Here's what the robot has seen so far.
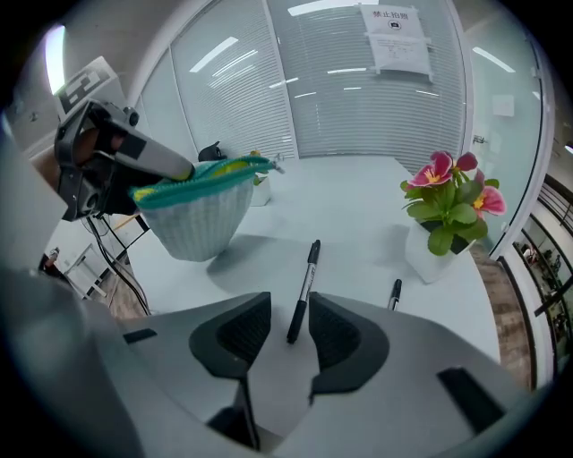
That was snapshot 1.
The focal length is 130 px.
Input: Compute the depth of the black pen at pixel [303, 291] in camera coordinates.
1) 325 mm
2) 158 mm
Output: 2
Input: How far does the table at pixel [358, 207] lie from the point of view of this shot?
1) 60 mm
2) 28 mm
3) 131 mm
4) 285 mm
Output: 4
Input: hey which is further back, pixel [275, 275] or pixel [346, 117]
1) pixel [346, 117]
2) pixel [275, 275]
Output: 1
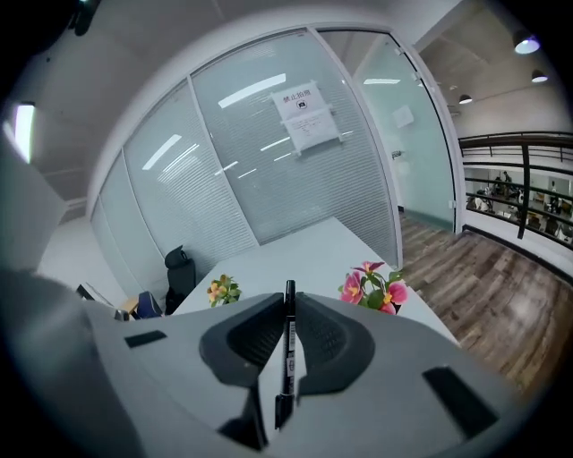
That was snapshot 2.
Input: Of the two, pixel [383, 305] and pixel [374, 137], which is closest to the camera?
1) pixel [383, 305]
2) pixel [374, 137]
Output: 1
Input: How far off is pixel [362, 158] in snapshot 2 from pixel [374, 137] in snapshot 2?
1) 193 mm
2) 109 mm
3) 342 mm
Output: 1
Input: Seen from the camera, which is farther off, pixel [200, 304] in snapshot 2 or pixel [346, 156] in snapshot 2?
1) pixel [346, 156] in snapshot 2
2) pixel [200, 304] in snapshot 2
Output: 1
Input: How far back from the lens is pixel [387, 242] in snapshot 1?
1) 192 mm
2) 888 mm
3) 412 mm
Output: 1
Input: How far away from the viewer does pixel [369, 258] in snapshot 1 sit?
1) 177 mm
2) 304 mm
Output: 1
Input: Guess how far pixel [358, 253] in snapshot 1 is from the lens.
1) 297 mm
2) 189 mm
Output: 2
